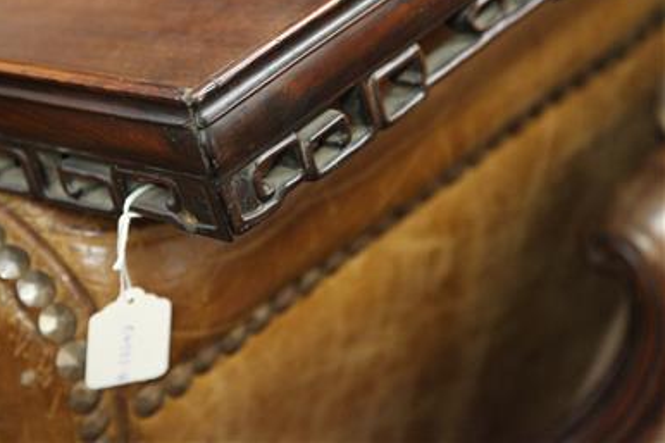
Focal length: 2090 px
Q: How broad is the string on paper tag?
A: Approx. 0.028 metres.
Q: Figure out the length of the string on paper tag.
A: Approx. 0.068 metres.
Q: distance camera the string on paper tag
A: Approx. 0.727 metres.
